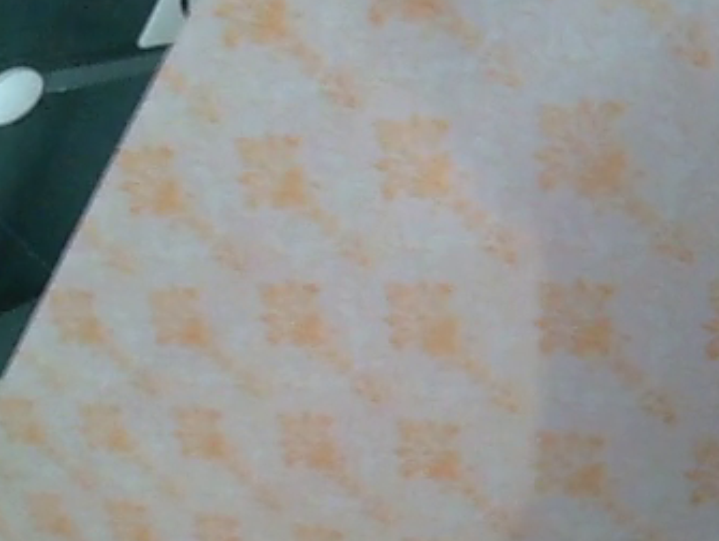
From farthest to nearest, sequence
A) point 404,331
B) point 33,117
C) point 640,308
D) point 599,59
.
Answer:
1. point 33,117
2. point 404,331
3. point 640,308
4. point 599,59

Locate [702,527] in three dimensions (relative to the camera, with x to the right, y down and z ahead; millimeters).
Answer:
(199, 149, 455)

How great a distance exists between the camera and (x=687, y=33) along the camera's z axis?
37.6 cm

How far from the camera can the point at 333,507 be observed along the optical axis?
1.948 feet

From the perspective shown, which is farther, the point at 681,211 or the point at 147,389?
the point at 147,389

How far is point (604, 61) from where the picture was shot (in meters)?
0.400

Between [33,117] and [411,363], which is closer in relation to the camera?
[411,363]

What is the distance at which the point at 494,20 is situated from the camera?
420mm

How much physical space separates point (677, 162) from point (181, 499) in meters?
0.463

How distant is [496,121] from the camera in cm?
43.8

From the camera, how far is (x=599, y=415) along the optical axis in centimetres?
46.5

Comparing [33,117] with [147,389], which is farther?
[33,117]

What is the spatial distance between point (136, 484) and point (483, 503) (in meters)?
0.304

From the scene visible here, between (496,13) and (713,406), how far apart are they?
0.234 metres

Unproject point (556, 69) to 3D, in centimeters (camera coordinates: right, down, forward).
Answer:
(9.8, -9.9, 41.3)

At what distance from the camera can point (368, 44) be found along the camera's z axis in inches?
18.06

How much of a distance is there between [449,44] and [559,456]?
243 mm

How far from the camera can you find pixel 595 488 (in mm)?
482

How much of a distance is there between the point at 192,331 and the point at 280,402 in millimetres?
78

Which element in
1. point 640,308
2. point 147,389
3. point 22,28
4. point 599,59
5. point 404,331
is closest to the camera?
point 599,59

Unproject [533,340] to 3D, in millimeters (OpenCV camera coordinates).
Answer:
(99, 40, 470)

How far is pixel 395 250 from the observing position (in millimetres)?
495

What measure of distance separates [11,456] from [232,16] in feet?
1.506
